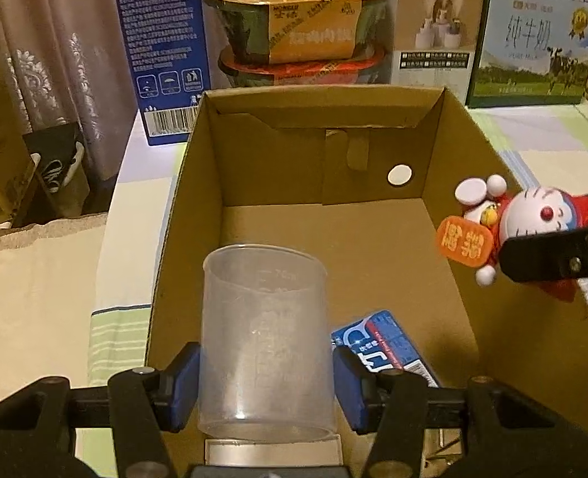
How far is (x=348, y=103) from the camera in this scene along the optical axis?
331mm

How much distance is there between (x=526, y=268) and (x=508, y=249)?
0.01 meters

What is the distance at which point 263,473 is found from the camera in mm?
59

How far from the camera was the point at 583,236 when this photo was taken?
121mm

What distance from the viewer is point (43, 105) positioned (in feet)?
4.50

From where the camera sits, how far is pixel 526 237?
144mm

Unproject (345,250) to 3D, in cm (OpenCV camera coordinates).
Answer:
(4.7, 1.0, 37.2)

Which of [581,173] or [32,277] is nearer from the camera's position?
[581,173]

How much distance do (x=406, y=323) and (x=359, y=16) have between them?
0.33 m

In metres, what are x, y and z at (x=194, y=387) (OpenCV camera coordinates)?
(-0.032, 0.048, 0.125)

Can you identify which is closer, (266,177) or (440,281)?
(440,281)

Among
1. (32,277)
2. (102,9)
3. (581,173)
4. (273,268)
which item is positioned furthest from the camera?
(102,9)

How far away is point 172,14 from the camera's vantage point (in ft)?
1.24

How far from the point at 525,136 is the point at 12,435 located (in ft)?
2.04

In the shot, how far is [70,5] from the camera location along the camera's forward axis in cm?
111.6

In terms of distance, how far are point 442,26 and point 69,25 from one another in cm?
128.7

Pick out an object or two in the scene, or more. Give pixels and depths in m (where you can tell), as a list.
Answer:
- clear ribbed plastic measuring cup (266, 339)
- green-and-blue milk case (539, 46): 0.497 m
- small blue-and-white printed packet (385, 344): 0.270 m
- open brown cardboard box (190, 211)
- white product box (436, 32): 0.468 m
- tall blue milk carton (157, 27): 0.384 m

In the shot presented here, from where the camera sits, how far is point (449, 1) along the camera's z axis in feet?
1.43
